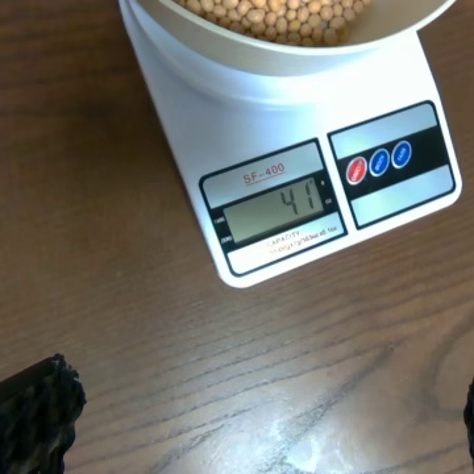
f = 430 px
The straight-line distance between the gripper tips and the white scale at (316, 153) is 15.6 cm.
The display lies at roughly 22.6 cm from the camera.
The left/right displacement of the display relative to the tool tip is 0.6 cm to the right.
